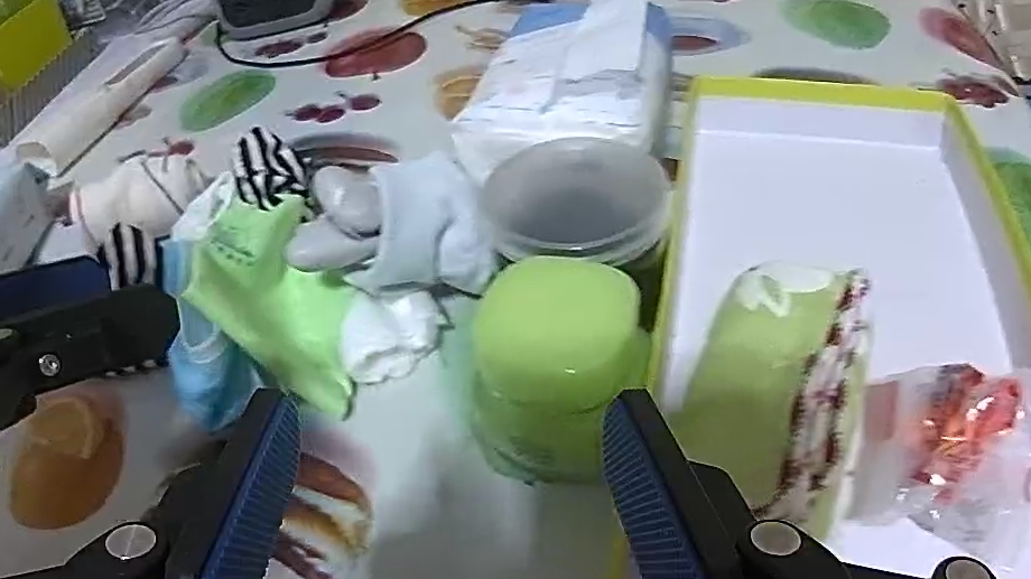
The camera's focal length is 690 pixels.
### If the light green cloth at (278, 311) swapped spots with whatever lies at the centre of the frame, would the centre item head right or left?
left

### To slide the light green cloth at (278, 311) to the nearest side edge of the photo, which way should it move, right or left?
left

